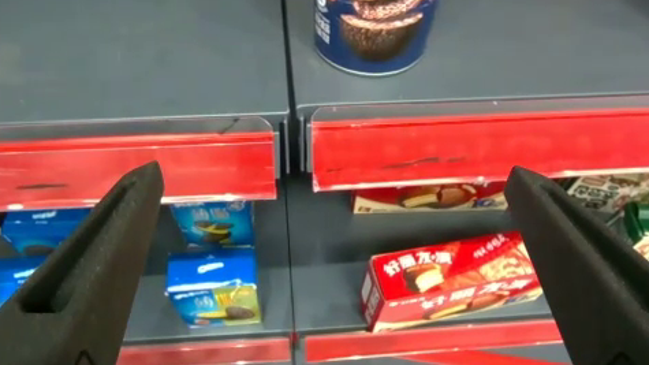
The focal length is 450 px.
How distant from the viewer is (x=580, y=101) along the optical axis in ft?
0.795

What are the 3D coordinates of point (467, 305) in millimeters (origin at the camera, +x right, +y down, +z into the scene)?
(167, 144, 524)

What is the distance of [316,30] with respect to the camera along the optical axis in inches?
9.70

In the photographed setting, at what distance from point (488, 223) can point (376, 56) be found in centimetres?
45.7

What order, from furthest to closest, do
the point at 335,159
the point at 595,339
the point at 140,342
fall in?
the point at 140,342
the point at 335,159
the point at 595,339

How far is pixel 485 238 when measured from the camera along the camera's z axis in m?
0.506

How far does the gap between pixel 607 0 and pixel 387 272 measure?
30.7cm

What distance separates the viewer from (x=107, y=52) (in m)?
0.261

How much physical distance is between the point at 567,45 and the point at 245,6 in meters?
0.195

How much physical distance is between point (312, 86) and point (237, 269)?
26.2cm

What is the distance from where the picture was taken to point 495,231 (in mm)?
621

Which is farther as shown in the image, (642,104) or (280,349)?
(280,349)

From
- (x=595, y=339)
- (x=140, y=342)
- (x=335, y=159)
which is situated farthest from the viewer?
(x=140, y=342)

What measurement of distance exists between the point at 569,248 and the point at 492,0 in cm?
23.1

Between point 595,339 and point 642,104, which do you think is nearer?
point 595,339

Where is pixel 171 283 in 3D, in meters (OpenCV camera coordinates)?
(-0.152, 0.101, 0.435)

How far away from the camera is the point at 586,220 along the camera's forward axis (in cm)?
10.1

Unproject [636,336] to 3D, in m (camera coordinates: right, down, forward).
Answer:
(0.053, 0.026, 0.077)

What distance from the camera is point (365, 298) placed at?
20.99 inches

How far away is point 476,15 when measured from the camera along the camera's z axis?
0.275 metres

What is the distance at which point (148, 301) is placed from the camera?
52.9cm

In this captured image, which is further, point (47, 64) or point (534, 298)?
point (534, 298)

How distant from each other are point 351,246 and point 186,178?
39.0cm
